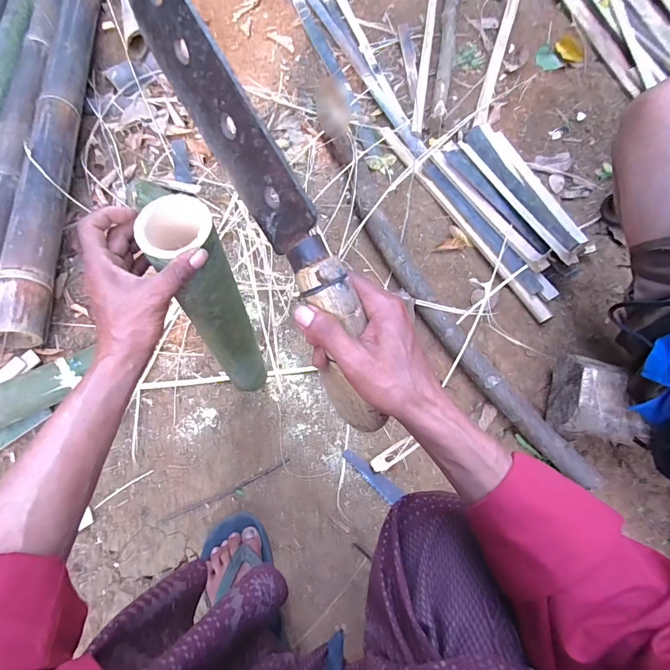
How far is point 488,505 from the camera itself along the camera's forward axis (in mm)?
255

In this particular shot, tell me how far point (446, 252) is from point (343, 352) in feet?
2.22

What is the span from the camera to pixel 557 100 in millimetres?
1035

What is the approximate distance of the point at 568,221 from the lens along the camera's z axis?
872mm

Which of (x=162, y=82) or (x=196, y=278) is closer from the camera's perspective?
(x=196, y=278)

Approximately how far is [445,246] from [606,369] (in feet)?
1.29

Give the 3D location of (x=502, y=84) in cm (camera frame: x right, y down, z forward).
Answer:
(46.4, -69.5, 104.9)

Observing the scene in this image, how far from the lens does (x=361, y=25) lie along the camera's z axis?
1154 mm

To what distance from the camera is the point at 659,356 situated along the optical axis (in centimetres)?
51.4

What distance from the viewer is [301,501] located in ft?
2.04

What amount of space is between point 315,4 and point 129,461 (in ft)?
4.55

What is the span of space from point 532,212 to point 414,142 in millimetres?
343

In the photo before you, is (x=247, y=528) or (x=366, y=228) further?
(x=366, y=228)

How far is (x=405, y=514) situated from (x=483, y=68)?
124.0cm

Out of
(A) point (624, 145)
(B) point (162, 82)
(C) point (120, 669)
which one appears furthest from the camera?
(B) point (162, 82)

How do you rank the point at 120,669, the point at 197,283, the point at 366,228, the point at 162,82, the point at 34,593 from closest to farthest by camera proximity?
1. the point at 34,593
2. the point at 120,669
3. the point at 197,283
4. the point at 366,228
5. the point at 162,82

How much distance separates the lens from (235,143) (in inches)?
9.79

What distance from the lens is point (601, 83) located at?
1.08 metres

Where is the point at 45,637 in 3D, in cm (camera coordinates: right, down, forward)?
(-16.7, 17.4, 20.3)

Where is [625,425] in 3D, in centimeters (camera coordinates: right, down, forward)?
(45.3, 14.2, 58.6)

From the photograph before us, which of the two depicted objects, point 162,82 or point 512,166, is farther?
point 162,82

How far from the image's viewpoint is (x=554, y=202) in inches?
35.15

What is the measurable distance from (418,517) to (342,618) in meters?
0.34
